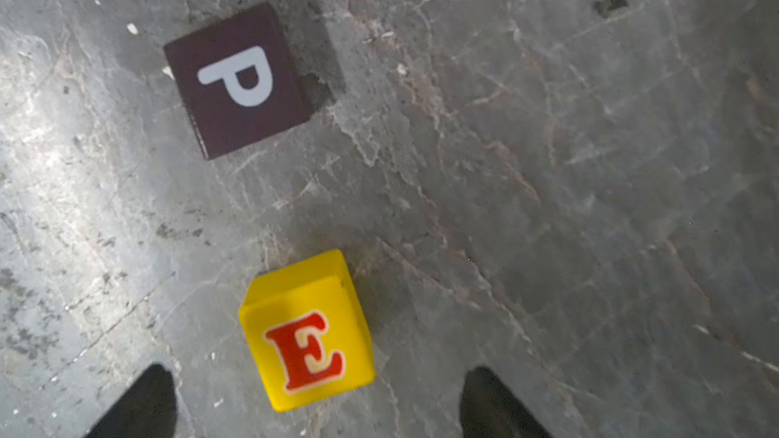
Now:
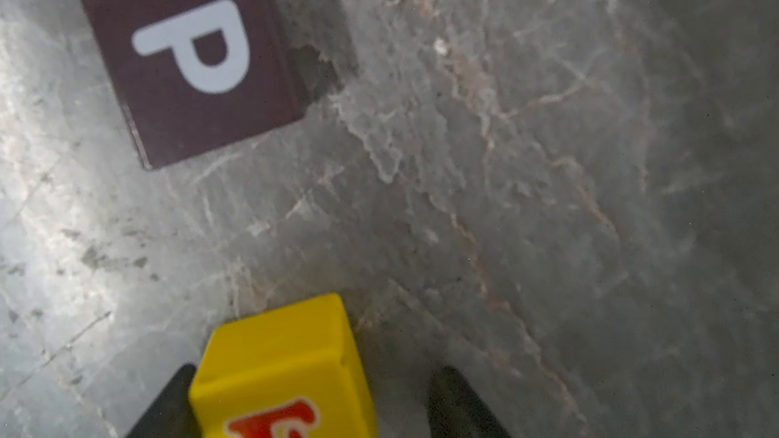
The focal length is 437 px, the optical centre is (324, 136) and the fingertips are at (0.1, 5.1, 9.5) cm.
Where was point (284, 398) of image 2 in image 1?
[303, 312]
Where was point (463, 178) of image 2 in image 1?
[424, 160]
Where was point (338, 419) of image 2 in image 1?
[341, 325]
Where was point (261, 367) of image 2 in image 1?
[287, 291]
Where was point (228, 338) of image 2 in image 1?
[262, 282]
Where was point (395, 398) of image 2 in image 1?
[387, 329]
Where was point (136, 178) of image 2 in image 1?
[193, 172]
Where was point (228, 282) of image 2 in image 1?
[260, 245]
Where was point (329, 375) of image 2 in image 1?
[333, 294]
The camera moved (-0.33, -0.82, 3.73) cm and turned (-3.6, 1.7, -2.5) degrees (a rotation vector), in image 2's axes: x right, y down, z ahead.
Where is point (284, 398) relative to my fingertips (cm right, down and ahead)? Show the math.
Same point in image 1: (303, 312)
Lens distortion: small
Corrected for the turn = (303, 312) rotated by (3.6, -1.7, 2.5) degrees = (284, 280)
Shift in y = 280 - 398 = -118 px
Pixels from centre = 280 - 136 = 144 px
Depth = (focal length * move down - pixels from centre * move ahead) / shift = (437 * (-0.82) - 144 * 3.73) / (-118) = (-358.34 - 537.12) / (-118) = -895.46 / (-118) = 7.6 cm
Right of the camera ~ -0.7 cm
Down from the camera ~ 4.3 cm
Offset = (right, down, depth) - fingertips = (-0.7, 4.3, 7.6) - (0.1, 5.1, 9.5) = (-0.8, -0.8, -1.9) cm
Would the fingertips close on that exact spot? maybe
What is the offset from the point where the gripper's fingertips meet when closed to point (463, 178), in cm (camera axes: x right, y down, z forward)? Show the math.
Same point in image 1: (424, 160)
Lens distortion: small
Corrected for the turn = (424, 160) rotated by (3.6, -1.7, 2.5) degrees = (410, 136)
Shift in x = 410 - 463 = -53 px
Pixels from centre = 410 - 324 = 86 px
Depth = (focal length * move right - pixels from centre * move ahead) / shift = (437 * (-0.33) - 86 * 3.73) / (-53) = (-144.21 - 320.78) / (-53) = -464.99 / (-53) = 8.8 cm
Right of the camera = (x - centre x) * depth / focal length = (463 - 324) * 8.8 / 437 = 2.8 cm
Down from the camera = (y - centre y) * depth / focal length = (178 - 136) * 8.8 / 437 = 0.8 cm
Offset = (right, down, depth) - fingertips = (2.8, 0.8, 8.8) - (0.1, 5.1, 9.5) = (2.7, -4.3, -0.7) cm
Would the fingertips close on that exact spot? no
